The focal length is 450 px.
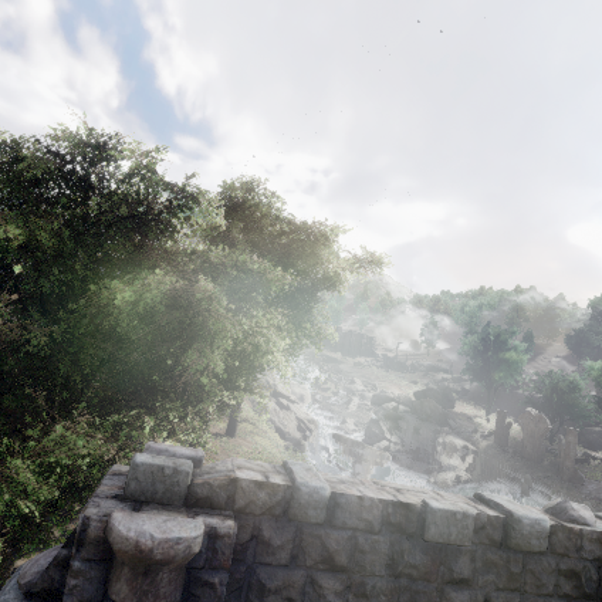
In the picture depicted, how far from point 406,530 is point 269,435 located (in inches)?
847

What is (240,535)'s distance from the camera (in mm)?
4450

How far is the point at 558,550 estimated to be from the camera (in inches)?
198

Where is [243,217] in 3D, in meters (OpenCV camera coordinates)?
(-2.56, -3.79, 20.84)

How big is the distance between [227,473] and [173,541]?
0.95 meters

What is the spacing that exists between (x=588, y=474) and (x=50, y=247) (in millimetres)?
48099

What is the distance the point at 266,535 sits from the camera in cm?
449

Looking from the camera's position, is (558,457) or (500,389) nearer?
(558,457)

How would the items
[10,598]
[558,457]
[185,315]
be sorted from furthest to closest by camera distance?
[558,457] → [185,315] → [10,598]

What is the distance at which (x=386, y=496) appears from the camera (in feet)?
15.9

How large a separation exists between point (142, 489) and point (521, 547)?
394cm

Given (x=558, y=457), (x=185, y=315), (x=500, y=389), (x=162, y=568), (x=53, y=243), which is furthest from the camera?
(x=500, y=389)

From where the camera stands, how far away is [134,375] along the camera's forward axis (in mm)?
9339

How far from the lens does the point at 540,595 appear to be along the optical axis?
4937mm

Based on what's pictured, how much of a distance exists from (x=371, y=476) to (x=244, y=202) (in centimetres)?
2788

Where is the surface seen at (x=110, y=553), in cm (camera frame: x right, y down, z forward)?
(-157, 209, 396)

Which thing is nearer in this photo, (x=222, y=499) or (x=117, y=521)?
(x=117, y=521)

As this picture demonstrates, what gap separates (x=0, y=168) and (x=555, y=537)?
10.7 m

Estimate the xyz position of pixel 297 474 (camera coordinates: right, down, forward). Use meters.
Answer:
(-0.02, 1.78, 4.73)

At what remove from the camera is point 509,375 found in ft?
204

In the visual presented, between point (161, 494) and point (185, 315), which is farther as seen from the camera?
point (185, 315)

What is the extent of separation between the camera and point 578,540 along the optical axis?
508cm

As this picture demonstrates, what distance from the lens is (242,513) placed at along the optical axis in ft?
14.6
